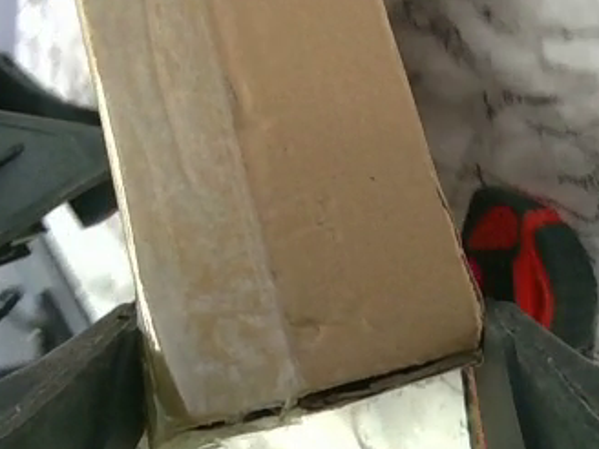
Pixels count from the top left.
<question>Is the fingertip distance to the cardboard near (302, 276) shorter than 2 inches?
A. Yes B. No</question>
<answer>A</answer>
